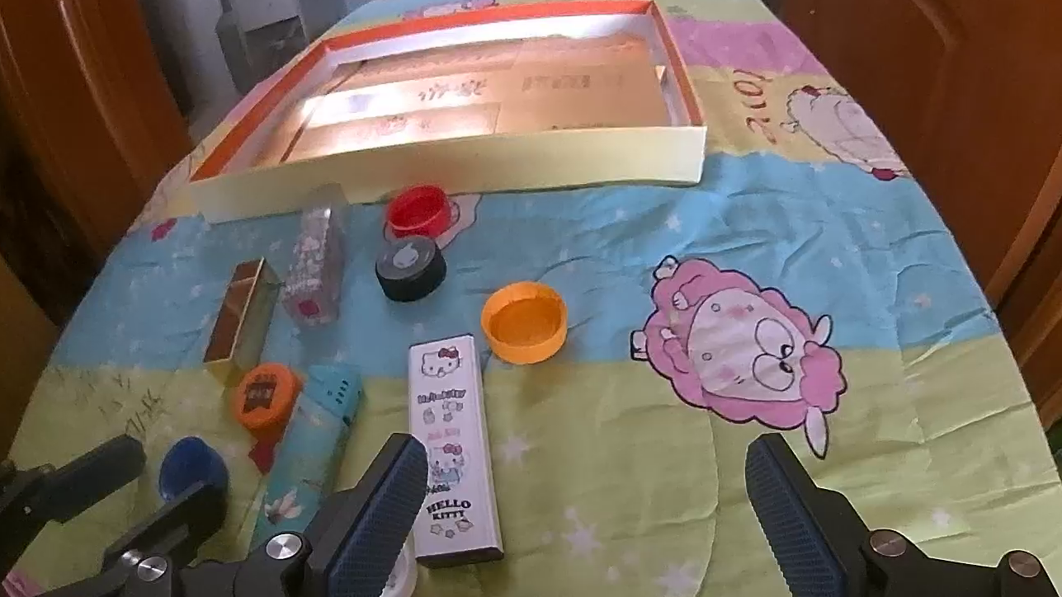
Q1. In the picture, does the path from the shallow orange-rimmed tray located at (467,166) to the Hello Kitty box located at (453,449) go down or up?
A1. down

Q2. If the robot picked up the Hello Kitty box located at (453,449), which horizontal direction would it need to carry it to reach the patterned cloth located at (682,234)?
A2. right

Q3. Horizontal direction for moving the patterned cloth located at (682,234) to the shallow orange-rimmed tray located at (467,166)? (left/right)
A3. left

